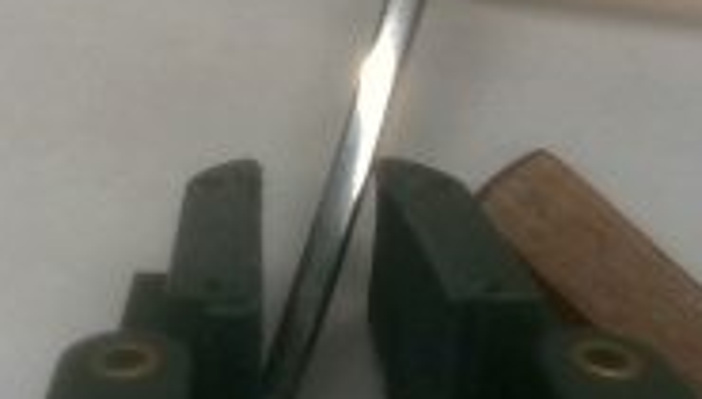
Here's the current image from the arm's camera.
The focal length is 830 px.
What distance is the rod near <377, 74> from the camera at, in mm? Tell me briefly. Along the camera's viewing axis, the rod near <377, 74> is 102 millimeters out.
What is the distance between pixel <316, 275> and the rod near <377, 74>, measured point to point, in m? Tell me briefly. From pixel <316, 275> to the rod near <377, 74> it is 0.026 meters.
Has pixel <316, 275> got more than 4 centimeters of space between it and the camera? yes
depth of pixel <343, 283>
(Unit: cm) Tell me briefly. The estimated depth of pixel <343, 283> from the camera is 9.7 centimeters.
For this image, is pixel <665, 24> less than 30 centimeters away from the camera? yes
